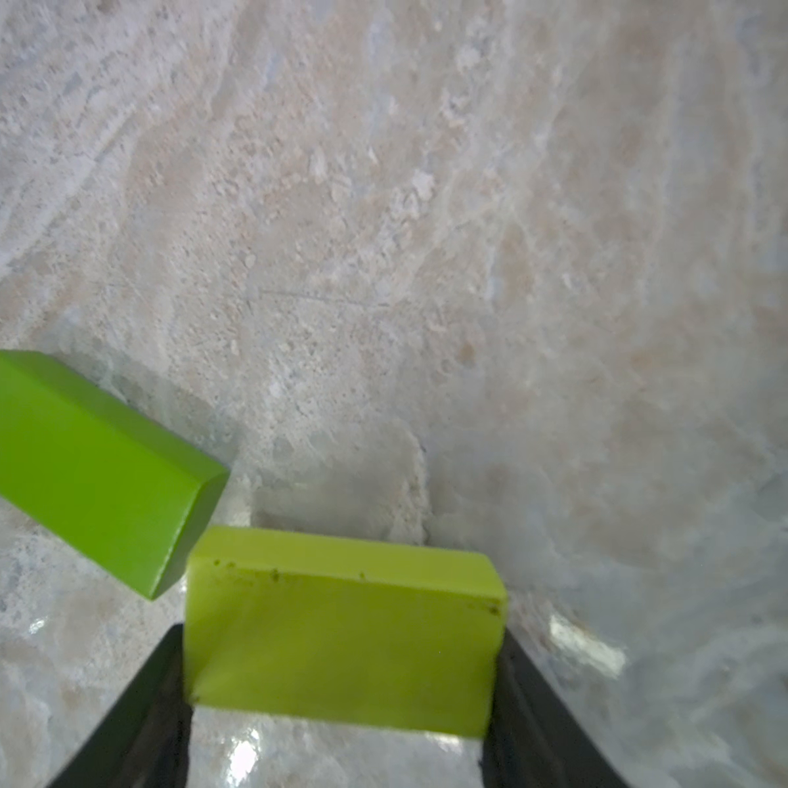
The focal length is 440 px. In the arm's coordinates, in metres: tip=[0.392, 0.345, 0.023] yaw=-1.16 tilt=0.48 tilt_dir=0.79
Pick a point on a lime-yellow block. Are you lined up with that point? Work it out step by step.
Lime-yellow block: pixel (343, 635)
Spot straight below the gripper: (343, 646)
Error right in the picture ≈ 0.004 m
Error up in the picture ≈ 0.014 m
Picture right, in the arm's axes = (cos(yaw), sin(yaw)) = (cos(-1.16), sin(-1.16)) = (0.399, -0.917)
Picture up, in the arm's axes = (-sin(yaw), cos(yaw)) = (0.917, 0.399)
Move = error right × picture right + error up × picture up = 0.004 × (0.399, -0.917) + 0.014 × (0.917, 0.399) = (0.014, 0.002) m
New position = tip + move = (0.392, 0.345) + (0.014, 0.002) = (0.406, 0.347) m
Length of the move = √(0.014² + 0.002²) = 0.014 m
Lined up (within 0.02 m)? 0.014 < 0.02, so yes
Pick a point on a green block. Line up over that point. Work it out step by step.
Green block: pixel (87, 471)
Spot straight below the gripper: (343, 646)
Error right in the picture ≈ -0.060 m
Error up in the picture ≈ 0.034 m
Picture right, in the arm's axes = (cos(yaw), sin(yaw)) = (cos(-1.16), sin(-1.16)) = (0.399, -0.917)
Picture up, in the arm's axes = (-sin(yaw), cos(yaw)) = (0.917, 0.399)
Move = error right × picture right + error up × picture up = -0.060 × (0.399, -0.917) + 0.034 × (0.917, 0.399) = (0.007, 0.069) m
New position = tip + move = (0.392, 0.345) + (0.007, 0.069) = (0.399, 0.414) m
Length of the move = √(0.007² + 0.069²) = 0.069 m
Lined up before moving (within 0.02 m)? 0.069 ≥ 0.02, so no
